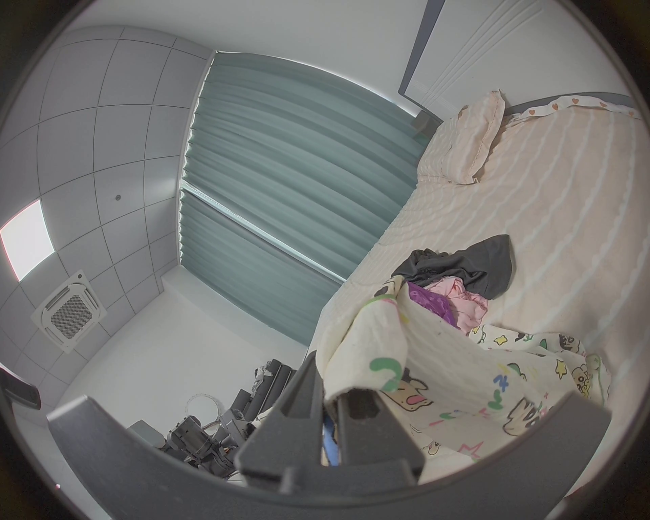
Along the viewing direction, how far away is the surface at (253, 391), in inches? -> 80.8 in
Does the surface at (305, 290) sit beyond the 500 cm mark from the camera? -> nope
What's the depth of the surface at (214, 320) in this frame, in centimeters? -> 242.3 cm
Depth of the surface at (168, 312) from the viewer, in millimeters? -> 2347 mm
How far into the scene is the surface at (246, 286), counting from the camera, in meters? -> 2.493 m
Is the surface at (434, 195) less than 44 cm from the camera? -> nope
